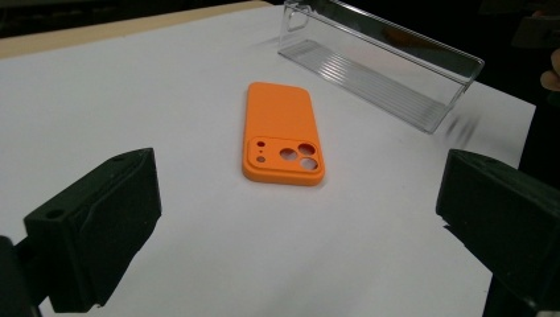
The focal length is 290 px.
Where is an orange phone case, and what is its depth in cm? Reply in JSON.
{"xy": [283, 155], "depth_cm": 26.9}
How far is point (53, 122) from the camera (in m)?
0.259
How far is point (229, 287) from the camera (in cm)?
18.4
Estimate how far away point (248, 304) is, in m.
0.179
